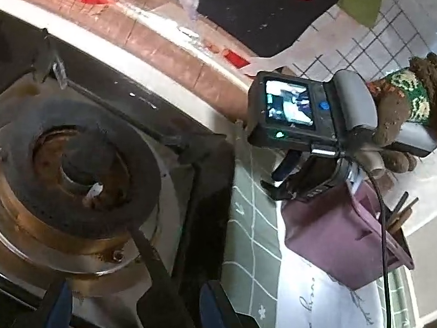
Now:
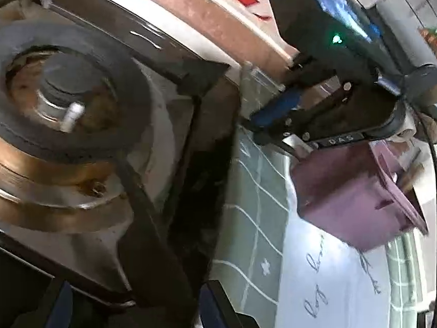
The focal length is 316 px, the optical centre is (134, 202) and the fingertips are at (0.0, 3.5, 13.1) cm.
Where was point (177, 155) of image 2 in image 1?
[181, 219]
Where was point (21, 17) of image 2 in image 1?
[37, 91]
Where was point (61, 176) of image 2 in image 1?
[85, 247]
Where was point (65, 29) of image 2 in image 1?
[80, 108]
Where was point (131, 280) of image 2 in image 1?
out of view
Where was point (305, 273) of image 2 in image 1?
[298, 314]
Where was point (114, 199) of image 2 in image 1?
[130, 263]
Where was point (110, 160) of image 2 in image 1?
[126, 232]
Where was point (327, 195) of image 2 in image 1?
[312, 225]
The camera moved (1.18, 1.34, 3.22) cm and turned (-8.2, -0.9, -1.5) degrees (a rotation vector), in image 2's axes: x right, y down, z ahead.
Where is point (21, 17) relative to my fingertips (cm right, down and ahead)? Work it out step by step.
In image 1: (37, 91)
Lens distortion: too large to triangulate
Estimated depth ≈ 21.8 cm
Right of the camera ≈ -9.4 cm
Down from the camera ≈ -15.4 cm
From the fingertips = (right, down, depth) - fingertips = (-9.4, -15.4, 21.8) - (0.0, 3.5, 13.1) = (-9.4, -18.9, 8.7) cm
Between the fingers? no
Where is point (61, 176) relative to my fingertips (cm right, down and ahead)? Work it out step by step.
In image 1: (85, 247)
Lens distortion: small
Without the rotation = (85, 247) rotated by (8.2, 0.9, 1.5) degrees = (90, 200)
Shift in x = 90 - 61 = 29 px
Pixels from centre = 90 - 134 = -44 px
Depth = (focal length × move right - pixels from centre × move ahead) / shift = (316 × 1.18 - (-44) × 3.22) / 29 = (372.88 - (-141.68)) / 29 = 514.56 / 29 = 17.7 cm
Right of the camera = (x - centre x) × depth / focal length = (61 - 134) × 17.7 / 316 = -4.1 cm
Down from the camera = (y - centre y) × depth / focal length = (176 - 202) × 17.7 / 316 = -1.5 cm
From the fingertips = (right, down, depth) - fingertips = (-4.1, -1.5, 17.7) - (0.0, 3.5, 13.1) = (-4.1, -5.0, 4.6) cm
Between the fingers? no
